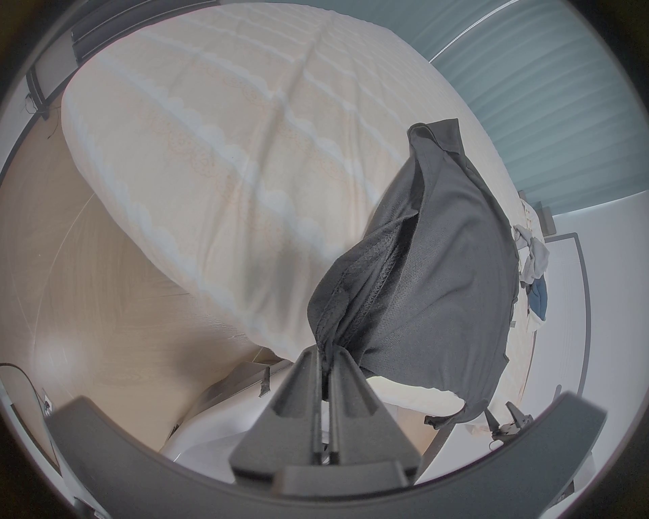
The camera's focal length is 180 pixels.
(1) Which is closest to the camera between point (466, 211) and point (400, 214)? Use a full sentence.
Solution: Comparing point (466, 211) with point (400, 214), the nearer to the camera is point (400, 214).
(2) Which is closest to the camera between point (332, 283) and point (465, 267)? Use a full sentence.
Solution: Comparing point (332, 283) with point (465, 267), the nearer to the camera is point (332, 283).
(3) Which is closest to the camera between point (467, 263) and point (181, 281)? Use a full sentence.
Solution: Comparing point (467, 263) with point (181, 281), the nearer to the camera is point (181, 281).
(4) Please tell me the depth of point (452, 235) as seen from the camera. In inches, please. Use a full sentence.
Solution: Point (452, 235) has a depth from the camera of 6.8 inches.
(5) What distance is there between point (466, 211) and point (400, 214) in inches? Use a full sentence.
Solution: Point (466, 211) and point (400, 214) are 5.7 inches apart.
